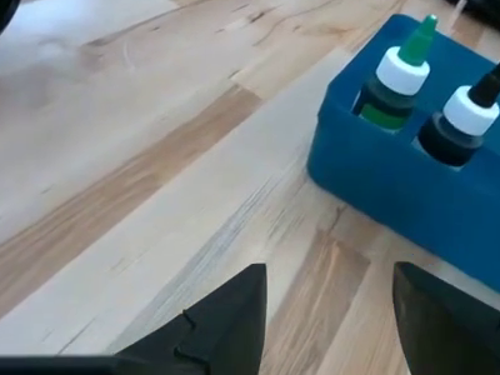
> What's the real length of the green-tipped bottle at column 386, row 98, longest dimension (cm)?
6 centimetres
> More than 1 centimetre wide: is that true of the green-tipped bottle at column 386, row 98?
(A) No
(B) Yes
B
